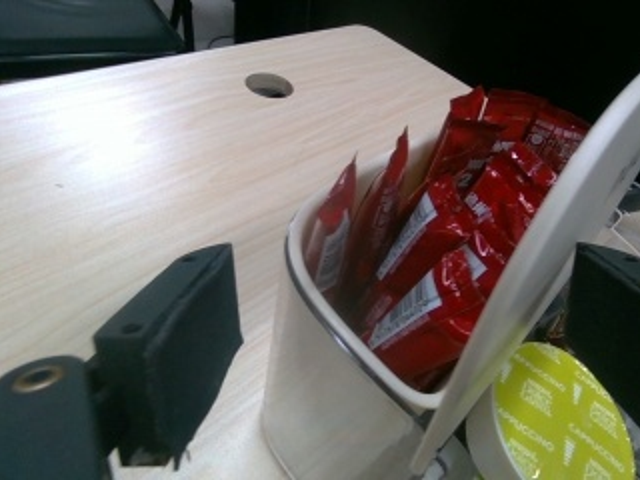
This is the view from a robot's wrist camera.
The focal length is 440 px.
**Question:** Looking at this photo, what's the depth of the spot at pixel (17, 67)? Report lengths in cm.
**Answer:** 84.9 centimeters

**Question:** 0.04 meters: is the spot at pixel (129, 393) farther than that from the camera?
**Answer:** yep

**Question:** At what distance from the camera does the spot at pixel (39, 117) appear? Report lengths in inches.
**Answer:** 14.0 inches

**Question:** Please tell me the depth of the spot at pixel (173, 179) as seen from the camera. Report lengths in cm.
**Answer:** 33.6 centimeters

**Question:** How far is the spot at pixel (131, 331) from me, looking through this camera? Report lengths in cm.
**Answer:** 6.8 centimeters

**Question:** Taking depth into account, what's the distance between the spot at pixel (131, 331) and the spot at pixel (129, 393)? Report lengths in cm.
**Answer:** 0.9 centimeters

